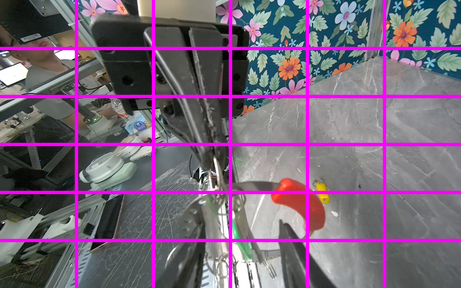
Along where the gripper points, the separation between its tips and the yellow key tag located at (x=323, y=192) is 22.0 centimetres.
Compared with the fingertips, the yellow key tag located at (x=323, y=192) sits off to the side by 19.2 centimetres to the right.
